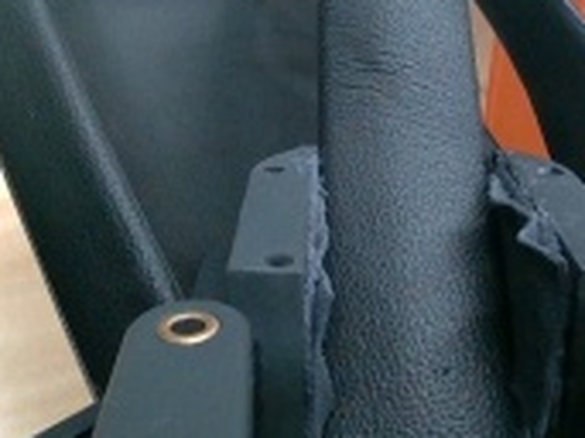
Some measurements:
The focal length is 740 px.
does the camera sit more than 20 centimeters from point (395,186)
no
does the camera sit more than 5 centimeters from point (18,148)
yes
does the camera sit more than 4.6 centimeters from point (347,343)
yes
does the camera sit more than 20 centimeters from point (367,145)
no
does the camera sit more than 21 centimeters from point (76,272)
no
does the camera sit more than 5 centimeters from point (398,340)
yes
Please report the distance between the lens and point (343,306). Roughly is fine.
Estimated at 9 centimeters.
